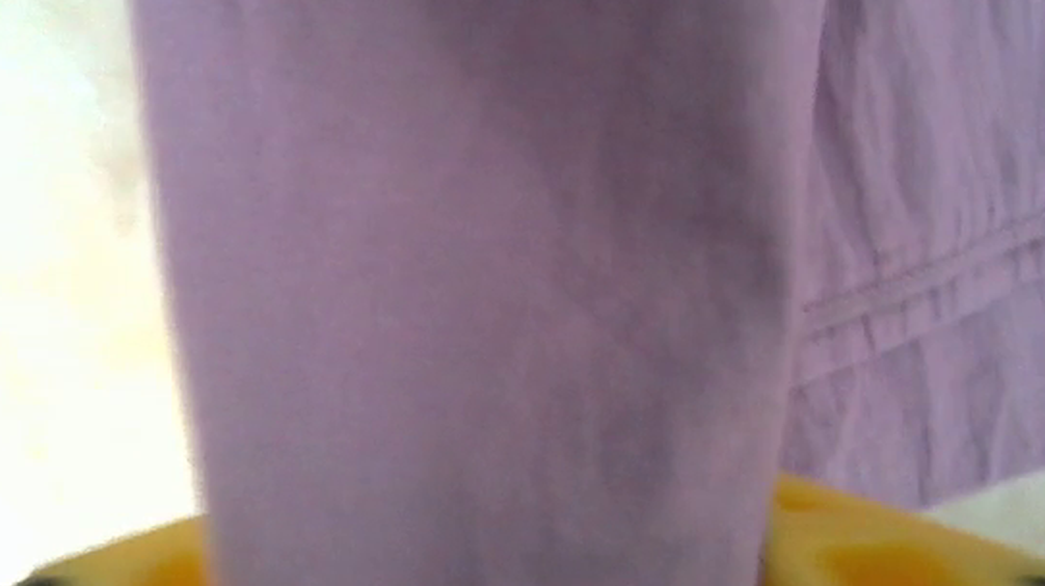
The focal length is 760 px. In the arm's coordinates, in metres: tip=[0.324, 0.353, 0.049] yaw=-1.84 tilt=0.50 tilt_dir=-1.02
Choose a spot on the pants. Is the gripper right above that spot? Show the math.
Pants: at (966, 31)
Where the gripper would land: (466, 400)
Offset right in the picture: about 0.103 m
Offset up in the picture: about 0.065 m
Picture right, in the arm's axes = (cos(yaw), sin(yaw)) = (cos(-1.84), sin(-1.84)) = (-0.266, -0.964)
Picture up, in the arm's axes = (-sin(yaw), cos(yaw)) = (0.964, -0.266)
Move = offset right * picture right + offset up * picture up = 0.103 * (-0.266, -0.964) + 0.065 * (0.964, -0.266) = (0.035, -0.117) m
Goal = tip + move = (0.324, 0.353) + (0.035, -0.117) = (0.359, 0.236) m
Distance to move = sqrt(0.035^2 + (-0.117)^2) = 0.122 m
Lined up (within 0.02 m)? 0.122 >= 0.02, so no
